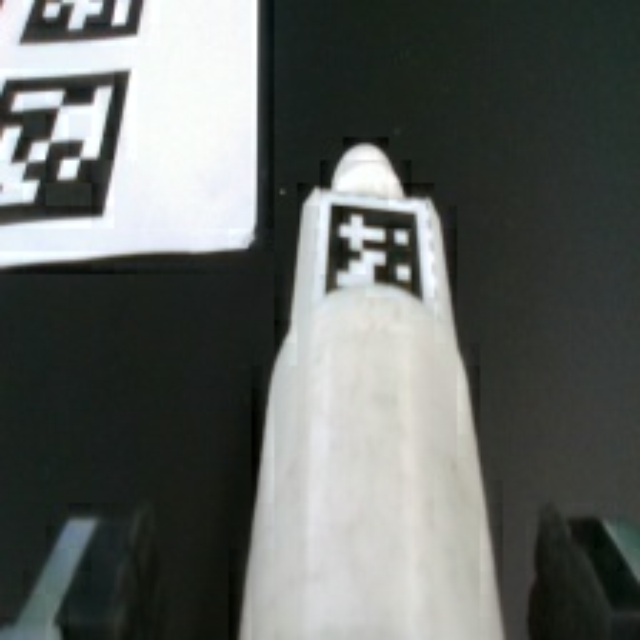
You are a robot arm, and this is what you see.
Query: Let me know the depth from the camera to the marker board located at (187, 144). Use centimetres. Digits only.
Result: 16.1
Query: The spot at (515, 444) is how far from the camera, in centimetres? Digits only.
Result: 11.8
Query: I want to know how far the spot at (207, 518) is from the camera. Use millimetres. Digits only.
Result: 109
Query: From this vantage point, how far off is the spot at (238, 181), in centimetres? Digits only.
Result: 15.4
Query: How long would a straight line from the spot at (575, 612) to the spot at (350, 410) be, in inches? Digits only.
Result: 1.6
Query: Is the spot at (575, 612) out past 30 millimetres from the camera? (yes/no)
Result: yes
